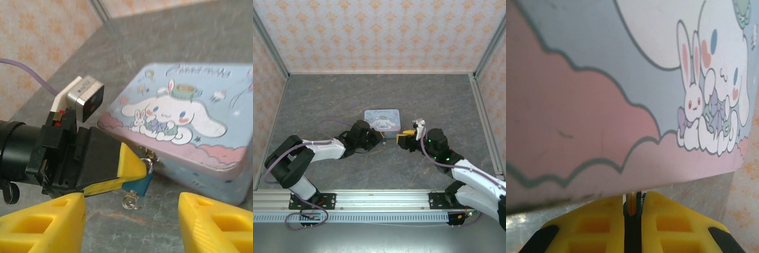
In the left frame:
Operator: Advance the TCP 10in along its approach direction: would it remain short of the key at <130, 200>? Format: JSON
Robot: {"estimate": false}
